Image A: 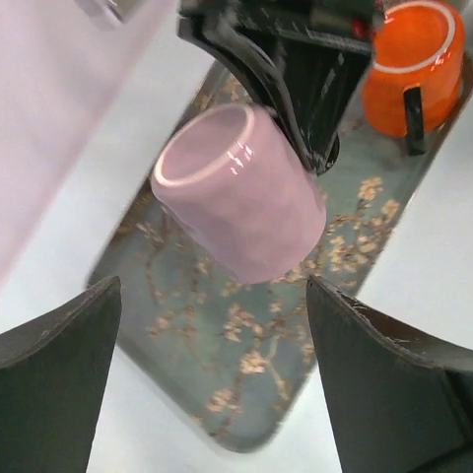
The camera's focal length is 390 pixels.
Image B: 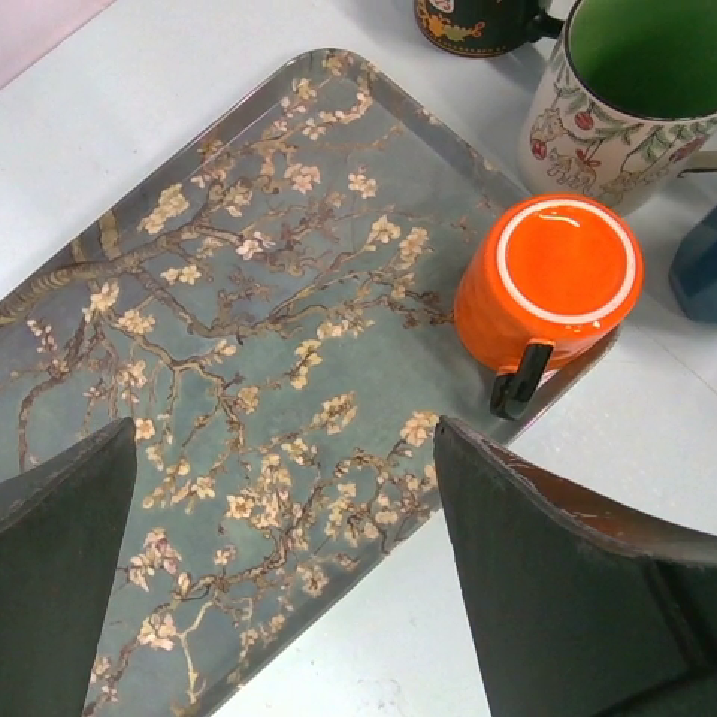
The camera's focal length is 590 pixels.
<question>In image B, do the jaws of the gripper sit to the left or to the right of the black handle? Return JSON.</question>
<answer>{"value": "left"}</answer>
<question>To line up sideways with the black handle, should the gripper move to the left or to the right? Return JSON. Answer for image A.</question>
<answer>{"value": "right"}</answer>
